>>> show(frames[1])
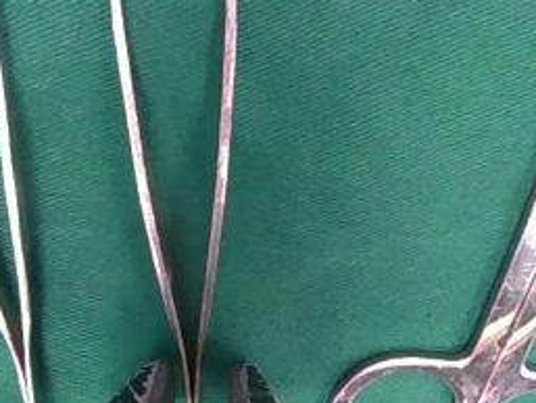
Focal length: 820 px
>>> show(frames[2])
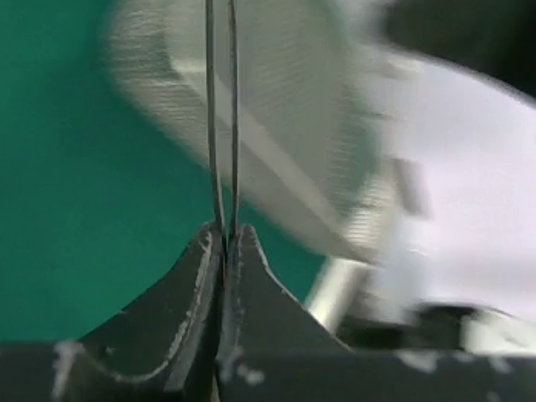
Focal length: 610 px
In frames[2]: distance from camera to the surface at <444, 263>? About 95.4 cm.
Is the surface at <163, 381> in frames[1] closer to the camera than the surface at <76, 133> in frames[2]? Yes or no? Yes.
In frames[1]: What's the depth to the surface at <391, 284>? About 13.9 cm.
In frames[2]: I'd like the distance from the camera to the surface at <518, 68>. About 23.2 cm.
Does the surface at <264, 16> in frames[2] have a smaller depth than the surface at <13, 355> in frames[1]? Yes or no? No.
